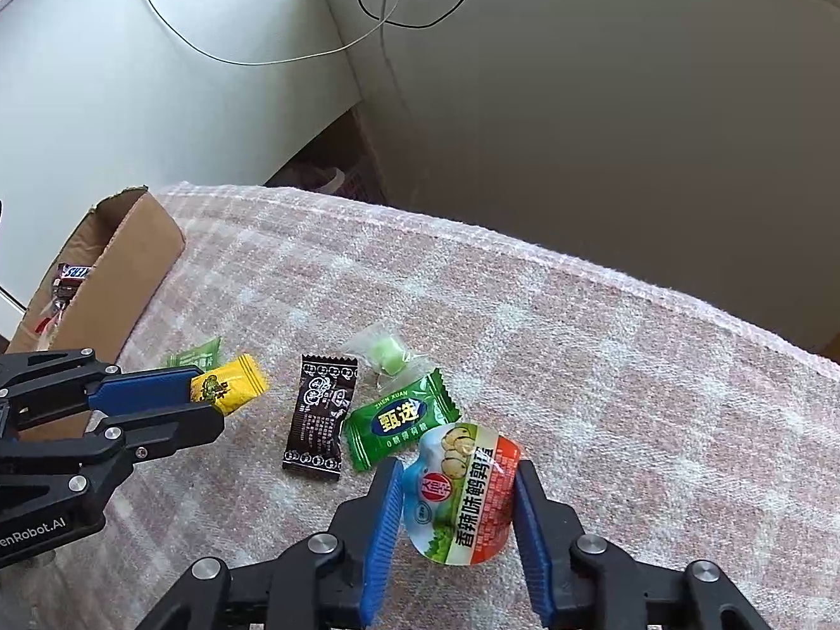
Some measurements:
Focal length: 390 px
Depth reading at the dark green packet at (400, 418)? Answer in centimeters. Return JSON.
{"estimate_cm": 15.1}
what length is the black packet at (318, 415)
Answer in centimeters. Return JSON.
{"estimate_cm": 5.1}
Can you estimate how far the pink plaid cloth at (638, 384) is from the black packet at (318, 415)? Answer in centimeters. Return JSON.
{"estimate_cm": 13.2}
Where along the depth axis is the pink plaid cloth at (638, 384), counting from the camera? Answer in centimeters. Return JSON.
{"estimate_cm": 14.6}
